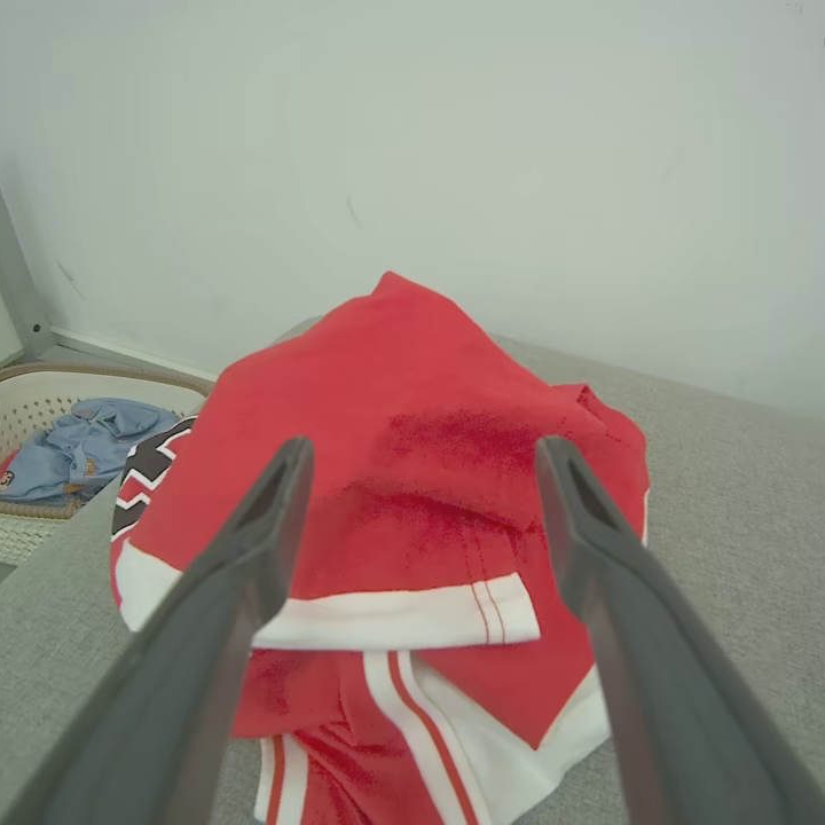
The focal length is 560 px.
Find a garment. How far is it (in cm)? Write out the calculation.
Position in the image: (397, 458)
Endpoints: (263, 349), (557, 786)
Size in the image = √((557 - 263)² + (786 - 349)²) = 527 px
Physical size ≈ 19.2 cm
Depth = focal length · physical size / size in the image = 560 · 19.2 / 527 = 20.4 cm
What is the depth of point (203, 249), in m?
0.697
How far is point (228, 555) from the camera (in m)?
0.077
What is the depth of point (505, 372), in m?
0.208
